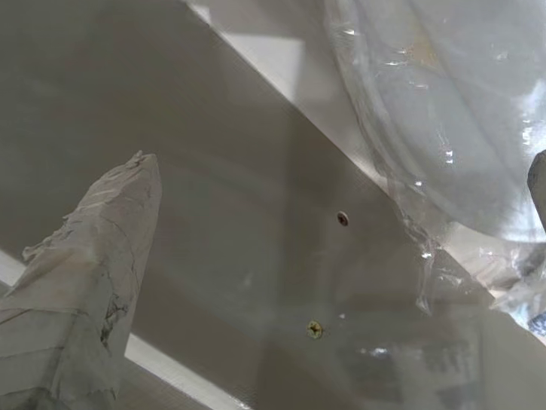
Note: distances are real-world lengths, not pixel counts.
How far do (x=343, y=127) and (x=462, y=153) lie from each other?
0.196 feet

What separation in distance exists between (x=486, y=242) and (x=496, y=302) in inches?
2.05

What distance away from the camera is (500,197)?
21.0 cm

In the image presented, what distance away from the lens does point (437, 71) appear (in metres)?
0.182

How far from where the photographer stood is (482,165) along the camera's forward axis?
0.202 meters

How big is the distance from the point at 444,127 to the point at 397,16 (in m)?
0.050

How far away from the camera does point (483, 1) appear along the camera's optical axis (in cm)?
16.2

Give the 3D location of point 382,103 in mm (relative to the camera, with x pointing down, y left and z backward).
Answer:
(-44, -48, -207)

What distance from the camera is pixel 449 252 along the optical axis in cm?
26.5

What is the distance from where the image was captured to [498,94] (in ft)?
0.592

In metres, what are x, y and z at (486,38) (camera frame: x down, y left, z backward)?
(-0.060, -0.078, -0.169)

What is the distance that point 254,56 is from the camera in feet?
0.736

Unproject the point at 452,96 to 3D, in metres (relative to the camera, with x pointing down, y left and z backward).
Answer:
(-0.043, -0.071, -0.186)

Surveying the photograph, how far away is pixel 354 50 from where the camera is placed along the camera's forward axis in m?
0.201

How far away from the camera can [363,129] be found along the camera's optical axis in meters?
0.230
